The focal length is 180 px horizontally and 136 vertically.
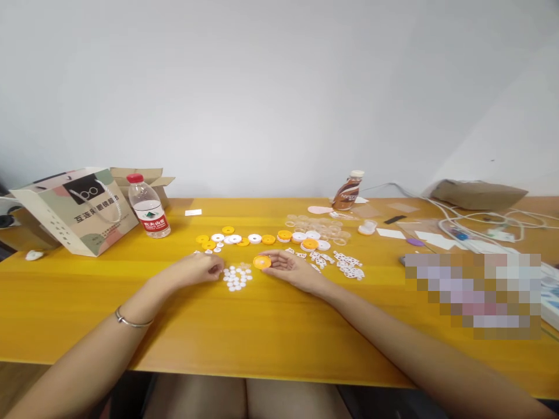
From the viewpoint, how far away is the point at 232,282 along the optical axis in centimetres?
34.6

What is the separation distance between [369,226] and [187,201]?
57.2cm

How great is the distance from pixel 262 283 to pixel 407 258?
0.332 m

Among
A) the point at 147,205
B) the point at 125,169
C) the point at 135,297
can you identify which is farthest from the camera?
the point at 125,169

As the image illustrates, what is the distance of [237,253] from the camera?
1.393ft

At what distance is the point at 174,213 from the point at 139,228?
0.416ft

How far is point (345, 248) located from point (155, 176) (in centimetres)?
61.6

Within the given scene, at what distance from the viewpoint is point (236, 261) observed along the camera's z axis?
39.8 cm

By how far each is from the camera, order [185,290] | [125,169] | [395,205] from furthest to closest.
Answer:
1. [395,205]
2. [125,169]
3. [185,290]

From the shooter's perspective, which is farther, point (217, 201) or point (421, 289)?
point (217, 201)

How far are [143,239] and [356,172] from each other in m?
0.646

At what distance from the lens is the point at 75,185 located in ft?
0.880

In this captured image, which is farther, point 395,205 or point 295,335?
point 395,205

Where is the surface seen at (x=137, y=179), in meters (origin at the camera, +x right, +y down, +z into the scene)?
(-0.300, -0.087, 0.326)

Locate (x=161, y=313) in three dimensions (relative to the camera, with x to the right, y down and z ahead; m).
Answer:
(-0.196, 0.235, 0.266)

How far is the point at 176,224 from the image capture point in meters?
0.493

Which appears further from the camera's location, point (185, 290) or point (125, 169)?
point (125, 169)

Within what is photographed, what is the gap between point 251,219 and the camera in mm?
576

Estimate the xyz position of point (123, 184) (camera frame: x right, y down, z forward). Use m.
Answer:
(-0.408, -0.091, 0.396)

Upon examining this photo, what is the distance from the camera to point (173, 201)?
624 millimetres

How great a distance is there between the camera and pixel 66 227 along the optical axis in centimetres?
27.4

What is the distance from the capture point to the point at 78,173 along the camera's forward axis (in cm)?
32.3

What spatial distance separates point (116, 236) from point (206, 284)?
30.3 centimetres
